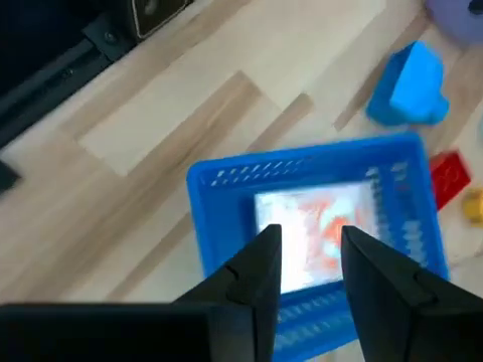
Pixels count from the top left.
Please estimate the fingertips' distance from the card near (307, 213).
around 0.111m
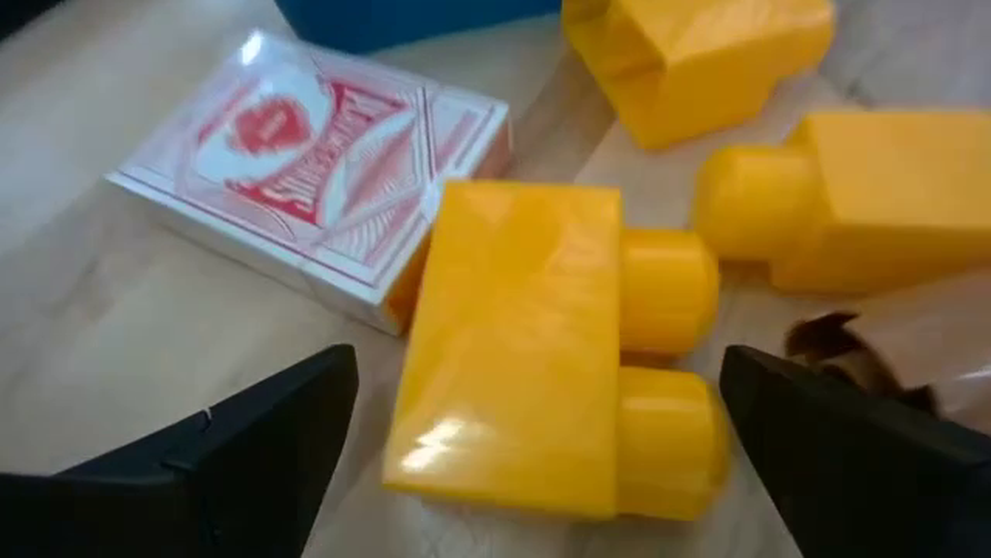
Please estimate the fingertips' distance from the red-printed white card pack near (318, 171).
around 0.075m
